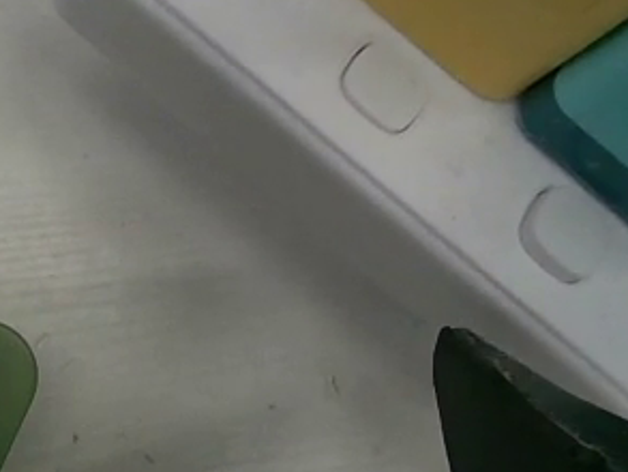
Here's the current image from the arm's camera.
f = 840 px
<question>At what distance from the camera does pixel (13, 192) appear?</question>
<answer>184 millimetres</answer>
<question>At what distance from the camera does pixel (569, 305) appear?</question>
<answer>150 millimetres</answer>
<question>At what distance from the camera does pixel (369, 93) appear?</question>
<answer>143 millimetres</answer>
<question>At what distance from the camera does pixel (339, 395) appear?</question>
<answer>211 millimetres</answer>
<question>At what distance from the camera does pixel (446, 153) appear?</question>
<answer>147 millimetres</answer>
